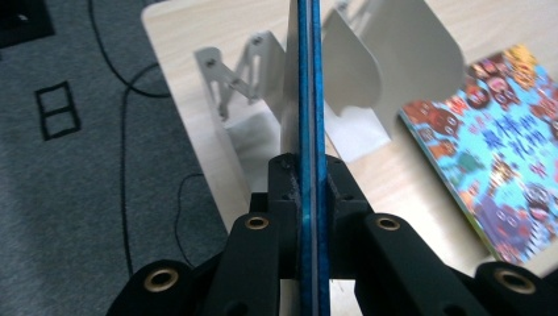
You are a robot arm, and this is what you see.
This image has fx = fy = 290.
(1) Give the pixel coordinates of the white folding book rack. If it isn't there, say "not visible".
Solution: (369,73)
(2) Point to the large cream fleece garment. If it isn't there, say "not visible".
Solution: not visible
